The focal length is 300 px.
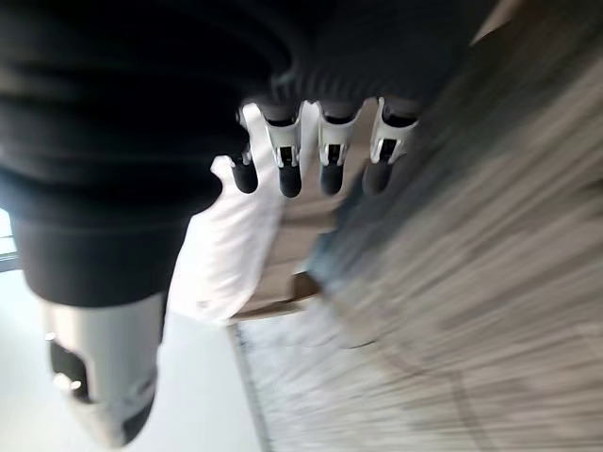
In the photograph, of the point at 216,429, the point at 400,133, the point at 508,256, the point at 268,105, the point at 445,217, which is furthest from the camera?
the point at 216,429

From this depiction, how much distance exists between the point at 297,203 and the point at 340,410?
108.3 cm

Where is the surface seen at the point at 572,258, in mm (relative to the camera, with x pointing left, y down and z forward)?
(-507, 31, 528)

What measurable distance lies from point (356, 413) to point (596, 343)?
0.897 metres

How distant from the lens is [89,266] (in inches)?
2.52

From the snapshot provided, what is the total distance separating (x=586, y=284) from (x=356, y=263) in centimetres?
57.6

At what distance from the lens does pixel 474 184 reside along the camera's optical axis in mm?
643

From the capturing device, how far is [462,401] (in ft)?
2.579

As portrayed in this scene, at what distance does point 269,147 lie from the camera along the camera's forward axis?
431 mm

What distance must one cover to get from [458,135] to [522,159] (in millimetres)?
137

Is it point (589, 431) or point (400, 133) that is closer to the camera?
point (400, 133)

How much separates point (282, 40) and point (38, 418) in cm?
246.5

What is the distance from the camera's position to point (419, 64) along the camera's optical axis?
0.074m

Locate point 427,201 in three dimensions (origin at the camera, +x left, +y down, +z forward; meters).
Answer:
(-0.350, -0.100, 0.746)

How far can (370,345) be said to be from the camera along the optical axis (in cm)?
104.1

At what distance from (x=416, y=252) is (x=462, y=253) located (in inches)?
4.72

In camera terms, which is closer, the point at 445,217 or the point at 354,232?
the point at 445,217

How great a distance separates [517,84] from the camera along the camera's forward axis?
539mm

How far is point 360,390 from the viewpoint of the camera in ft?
3.776

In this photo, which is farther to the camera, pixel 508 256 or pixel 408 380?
pixel 408 380

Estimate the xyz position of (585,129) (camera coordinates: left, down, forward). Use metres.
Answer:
(-0.481, -0.180, 0.475)

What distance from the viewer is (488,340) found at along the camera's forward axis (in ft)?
2.256

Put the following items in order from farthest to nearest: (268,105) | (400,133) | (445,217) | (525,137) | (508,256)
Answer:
(445,217) → (508,256) → (525,137) → (400,133) → (268,105)
